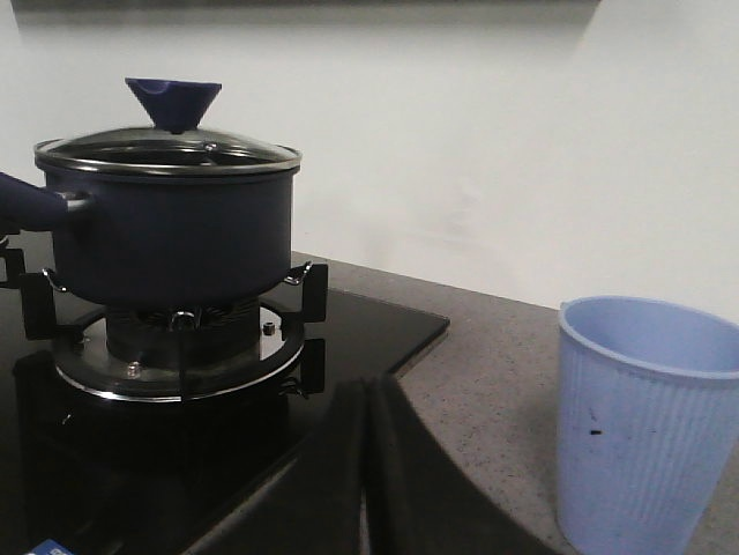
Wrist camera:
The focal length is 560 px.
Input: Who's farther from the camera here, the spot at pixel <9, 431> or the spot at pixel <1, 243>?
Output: The spot at pixel <1, 243>
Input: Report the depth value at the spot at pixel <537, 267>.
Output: 0.561 m
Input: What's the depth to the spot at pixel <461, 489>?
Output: 0.068 m
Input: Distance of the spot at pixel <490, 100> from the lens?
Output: 0.551 m
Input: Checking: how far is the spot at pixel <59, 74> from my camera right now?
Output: 0.828 m
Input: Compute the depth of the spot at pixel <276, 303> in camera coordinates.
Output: 0.493 m
